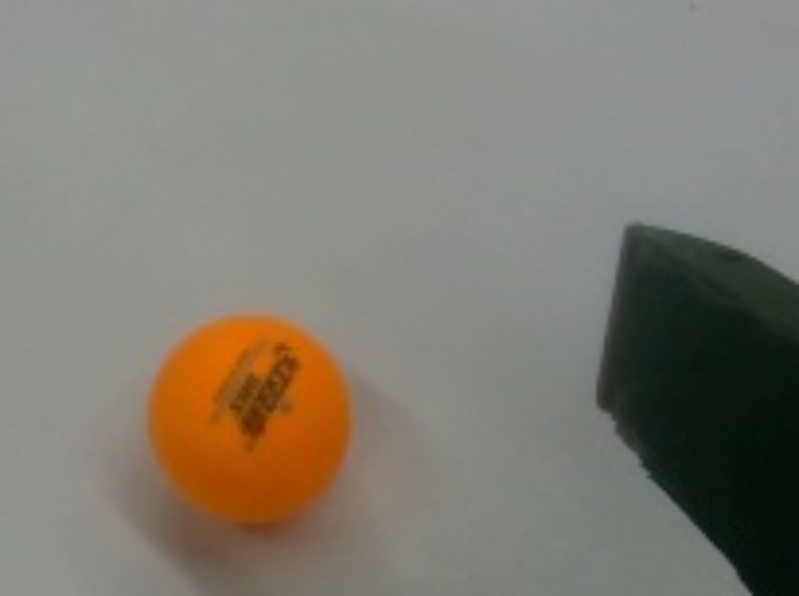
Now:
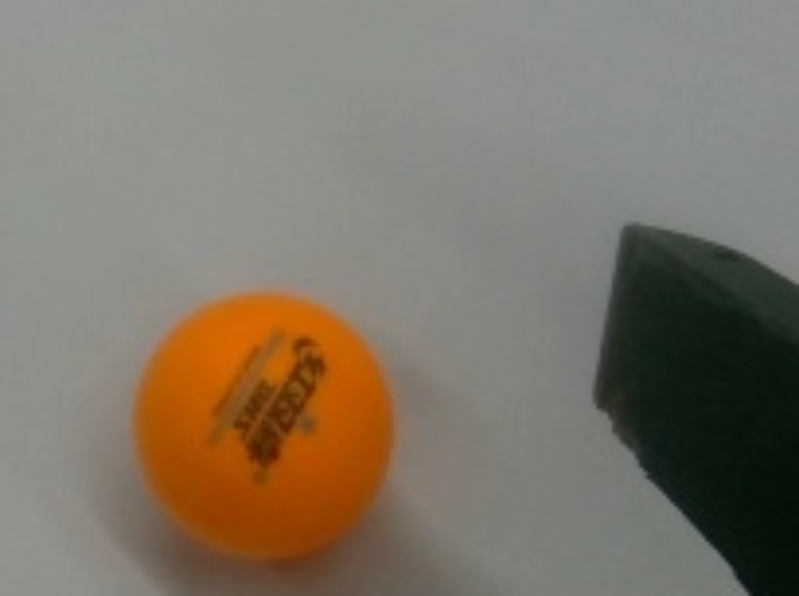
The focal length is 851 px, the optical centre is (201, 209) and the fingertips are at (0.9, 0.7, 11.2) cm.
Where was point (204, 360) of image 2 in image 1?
[205, 361]
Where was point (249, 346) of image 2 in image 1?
[241, 350]
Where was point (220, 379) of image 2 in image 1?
[218, 374]
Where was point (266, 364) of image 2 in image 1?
[254, 362]
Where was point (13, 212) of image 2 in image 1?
[24, 251]
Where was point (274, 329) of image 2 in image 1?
[260, 337]
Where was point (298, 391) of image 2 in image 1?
[278, 381]
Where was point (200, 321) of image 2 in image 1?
[201, 333]
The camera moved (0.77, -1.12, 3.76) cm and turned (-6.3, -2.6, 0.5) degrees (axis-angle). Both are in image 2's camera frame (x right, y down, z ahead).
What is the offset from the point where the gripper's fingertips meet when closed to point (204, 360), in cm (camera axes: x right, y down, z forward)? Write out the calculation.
Same point in image 1: (205, 361)
Lens distortion: small
Without the rotation = (205, 361) rotated by (6.3, 2.6, -0.5) degrees = (244, 266)
Disparity in y = 266 - 360 = -94 px
Pixels from centre = 266 - 209 = 57 px
Depth = (focal length × move down - pixels from centre × move ahead) / disparity = (851 × (-1.12) - 57 × 3.76) / (-94) = (-953.12 - 214.32) / (-94) = -1167.44 / (-94) = 12.4 cm
Right of the camera = (x - centre x) × depth / focal length = (204 - 201) × 12.4 / 851 = 0.0 cm
Down from the camera = (y - centre y) × depth / focal length = (360 - 209) × 12.4 / 851 = 2.2 cm
From the fingertips = (right, down, depth) - fingertips = (0.0, 2.2, 12.4) - (0.9, 0.7, 11.2) = (-0.9, 1.5, 1.2) cm
Between the fingers? no
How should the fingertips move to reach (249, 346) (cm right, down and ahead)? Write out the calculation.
Same point in image 1: (241, 350)
Lens distortion: small
Without the rotation = (241, 350) rotated by (6.3, 2.6, -0.5) degrees = (280, 255)
Disparity in y = 255 - 346 = -91 px
Pixels from centre = 255 - 209 = 46 px
Depth = (focal length × move down - pixels from centre × move ahead) / disparity = (851 × (-1.12) - 46 × 3.76) / (-91) = (-953.12 - 172.96) / (-91) = -1126.08 / (-91) = 12.4 cm
Right of the camera = (x - centre x) × depth / focal length = (249 - 201) × 12.4 / 851 = 0.7 cm
Down from the camera = (y - centre y) × depth / focal length = (346 - 209) × 12.4 / 851 = 2.0 cm
From the fingertips = (right, down, depth) - fingertips = (0.7, 2.0, 12.4) - (0.9, 0.7, 11.2) = (-0.2, 1.3, 1.2) cm
Between the fingers? maybe
